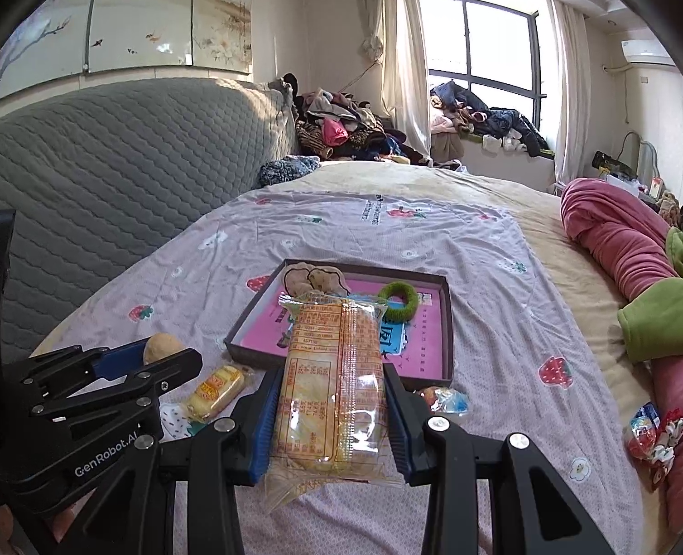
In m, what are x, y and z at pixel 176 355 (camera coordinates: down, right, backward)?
(0.045, -0.098, -0.140)

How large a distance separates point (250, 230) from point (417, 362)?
0.560m

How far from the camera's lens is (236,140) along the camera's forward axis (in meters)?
1.090

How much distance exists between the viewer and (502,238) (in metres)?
0.657

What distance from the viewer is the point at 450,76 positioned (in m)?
2.471

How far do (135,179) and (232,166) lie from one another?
512mm

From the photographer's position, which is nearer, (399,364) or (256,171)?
(399,364)

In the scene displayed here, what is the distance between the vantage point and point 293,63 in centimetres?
193.9

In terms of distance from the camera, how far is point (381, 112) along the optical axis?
7.348 ft

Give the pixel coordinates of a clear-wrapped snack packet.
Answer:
(330, 382)

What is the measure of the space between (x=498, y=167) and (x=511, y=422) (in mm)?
2823

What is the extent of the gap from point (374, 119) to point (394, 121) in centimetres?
43.6

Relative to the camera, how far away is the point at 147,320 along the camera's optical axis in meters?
0.409

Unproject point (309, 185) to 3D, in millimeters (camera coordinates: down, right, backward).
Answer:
(-403, -136, -1158)

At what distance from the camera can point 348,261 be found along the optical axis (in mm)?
557

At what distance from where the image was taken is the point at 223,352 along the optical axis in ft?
1.236

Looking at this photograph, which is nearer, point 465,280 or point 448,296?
point 448,296

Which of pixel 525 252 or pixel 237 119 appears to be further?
pixel 237 119
